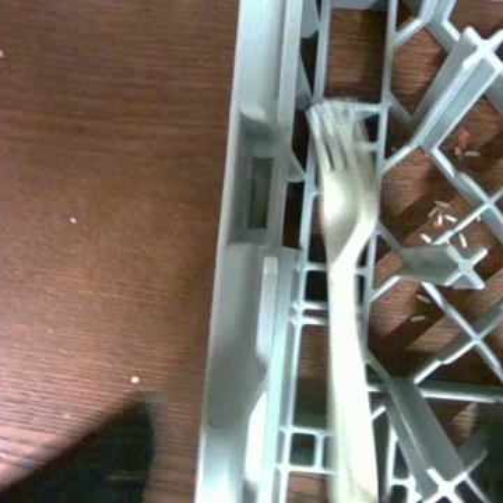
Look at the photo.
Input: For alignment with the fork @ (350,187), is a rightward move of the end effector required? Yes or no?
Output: Yes.
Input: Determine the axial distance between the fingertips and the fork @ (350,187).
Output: Approximately 4.1 in.
